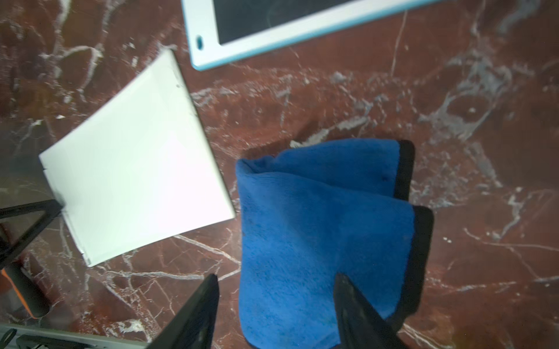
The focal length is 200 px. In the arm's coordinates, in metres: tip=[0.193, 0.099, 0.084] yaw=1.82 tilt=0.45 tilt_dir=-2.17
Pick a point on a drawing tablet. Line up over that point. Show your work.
Drawing tablet: at (279, 17)
Going straight down, the gripper lands at: (288, 257)
Gap right in the picture: about -0.020 m
Gap up in the picture: about 0.149 m
Picture right, in the arm's axes = (cos(yaw), sin(yaw)) = (cos(1.82), sin(1.82)) = (-0.247, 0.969)
Picture up, in the arm's axes = (-sin(yaw), cos(yaw)) = (-0.969, -0.247)
Move = gap right * picture right + gap up * picture up = -0.020 * (-0.247, 0.969) + 0.149 * (-0.969, -0.247) = (-0.139, -0.056) m
Target = tip + move = (0.193, 0.099) + (-0.139, -0.056) = (0.054, 0.043) m
Distance to move = sqrt((-0.139)^2 + (-0.056)^2) = 0.150 m
Lined up before moving (within 0.02 m)? 0.150 >= 0.02, so no
